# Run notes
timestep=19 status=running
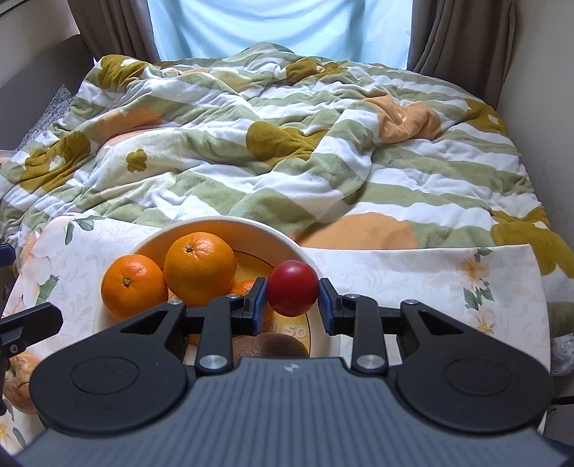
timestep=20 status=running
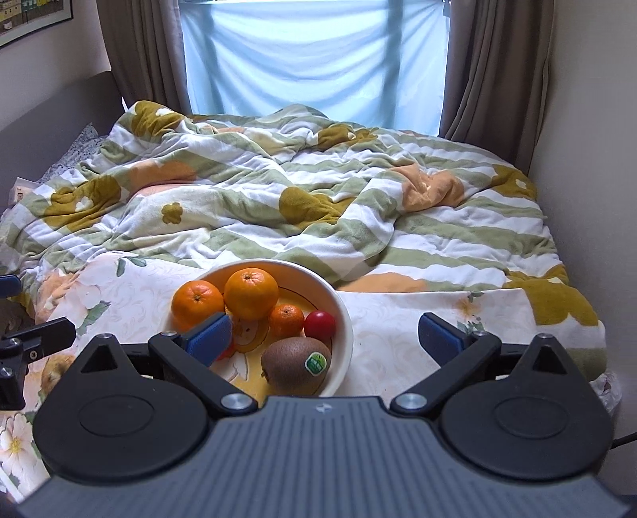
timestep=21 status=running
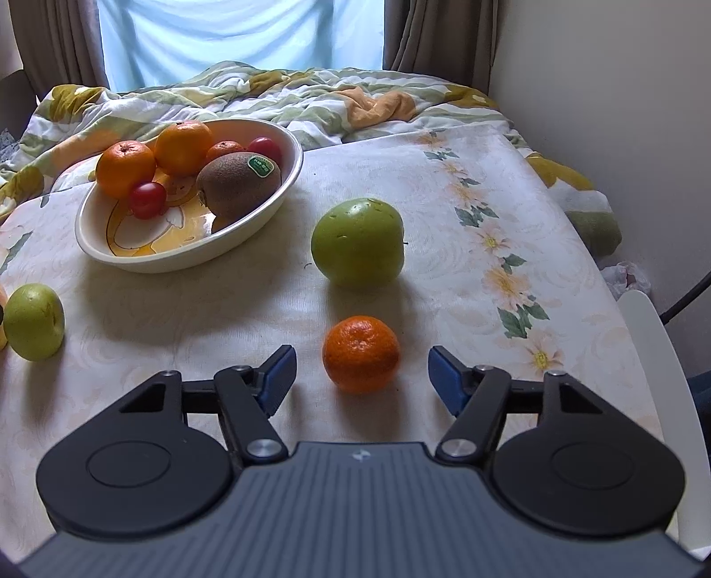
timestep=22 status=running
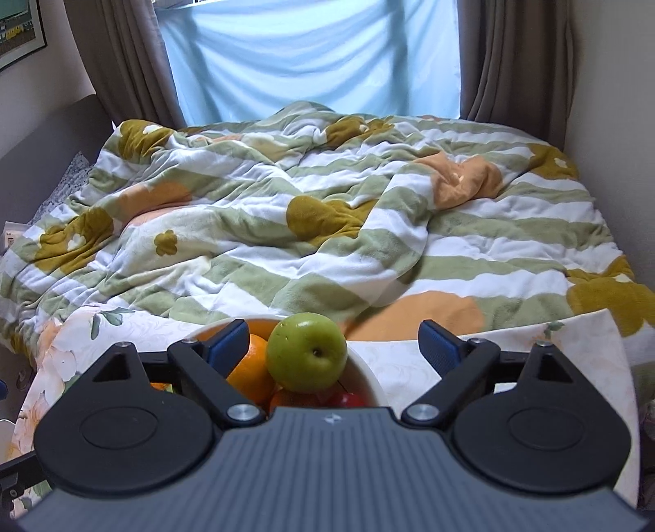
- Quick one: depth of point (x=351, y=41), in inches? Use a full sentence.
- Point (x=351, y=41) sits 40.2 inches from the camera.
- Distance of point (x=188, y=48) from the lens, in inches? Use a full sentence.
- Relative to the camera, point (x=188, y=48) sits at a depth of 42.5 inches.
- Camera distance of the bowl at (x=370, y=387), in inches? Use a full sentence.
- In this image, the depth of the bowl at (x=370, y=387) is roughly 7.2 inches.
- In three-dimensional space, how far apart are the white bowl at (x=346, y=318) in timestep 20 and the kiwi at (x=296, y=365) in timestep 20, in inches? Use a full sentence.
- The 3D distance between the white bowl at (x=346, y=318) in timestep 20 and the kiwi at (x=296, y=365) in timestep 20 comes to 2.7 inches.
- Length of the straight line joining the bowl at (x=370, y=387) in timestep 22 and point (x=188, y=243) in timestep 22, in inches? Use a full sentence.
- The real-world distance between the bowl at (x=370, y=387) in timestep 22 and point (x=188, y=243) in timestep 22 is approximately 22.1 inches.
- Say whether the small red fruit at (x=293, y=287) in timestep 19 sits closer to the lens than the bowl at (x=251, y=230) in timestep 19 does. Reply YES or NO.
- YES.
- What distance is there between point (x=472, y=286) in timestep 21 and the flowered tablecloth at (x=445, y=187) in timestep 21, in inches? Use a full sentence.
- In the real scene, point (x=472, y=286) in timestep 21 and the flowered tablecloth at (x=445, y=187) in timestep 21 are separated by 4.2 inches, point to point.
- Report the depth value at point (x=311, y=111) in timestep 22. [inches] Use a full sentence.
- Relative to the camera, point (x=311, y=111) in timestep 22 sits at a depth of 40.3 inches.
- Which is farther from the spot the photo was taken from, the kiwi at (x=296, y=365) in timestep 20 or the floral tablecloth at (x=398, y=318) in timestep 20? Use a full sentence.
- Looking at the kiwi at (x=296, y=365) in timestep 20 and the floral tablecloth at (x=398, y=318) in timestep 20, the one further back is the floral tablecloth.
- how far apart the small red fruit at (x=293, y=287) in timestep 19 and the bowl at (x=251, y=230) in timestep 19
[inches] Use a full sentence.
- Measured in 3D, the distance from the small red fruit at (x=293, y=287) in timestep 19 to the bowl at (x=251, y=230) in timestep 19 is 3.9 inches.
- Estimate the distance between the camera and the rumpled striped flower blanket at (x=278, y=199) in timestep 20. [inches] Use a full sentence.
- Seen from the camera, the rumpled striped flower blanket at (x=278, y=199) in timestep 20 lies at a depth of 27.8 inches.
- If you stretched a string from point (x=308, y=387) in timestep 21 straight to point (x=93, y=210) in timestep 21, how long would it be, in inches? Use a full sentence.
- The direct distance between point (x=308, y=387) in timestep 21 and point (x=93, y=210) in timestep 21 works out to 9.1 inches.
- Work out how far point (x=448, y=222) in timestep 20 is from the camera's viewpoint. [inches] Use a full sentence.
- The camera sees point (x=448, y=222) in timestep 20 at a depth of 28.4 inches.
